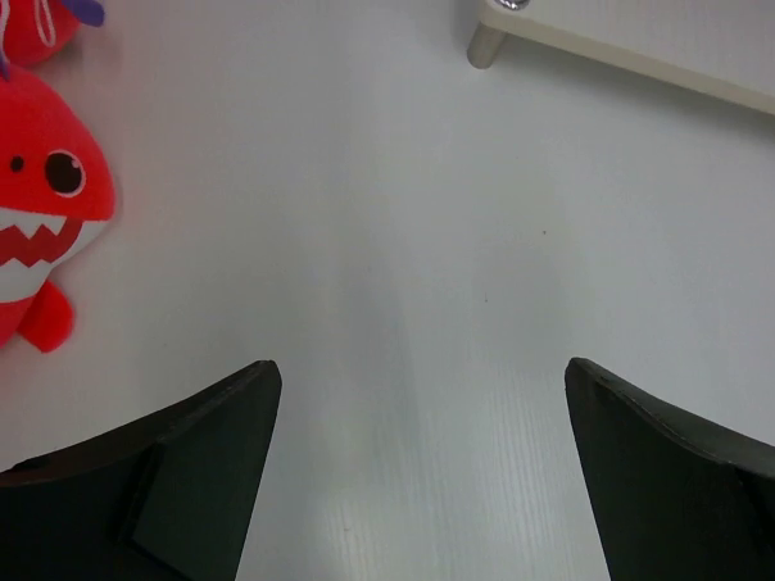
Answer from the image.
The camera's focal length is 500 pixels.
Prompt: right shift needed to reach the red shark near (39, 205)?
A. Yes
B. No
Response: B

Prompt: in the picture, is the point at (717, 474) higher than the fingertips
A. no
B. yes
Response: A

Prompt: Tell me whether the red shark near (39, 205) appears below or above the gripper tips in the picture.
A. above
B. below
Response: A

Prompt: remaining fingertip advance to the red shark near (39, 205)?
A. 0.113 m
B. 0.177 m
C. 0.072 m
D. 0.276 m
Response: A

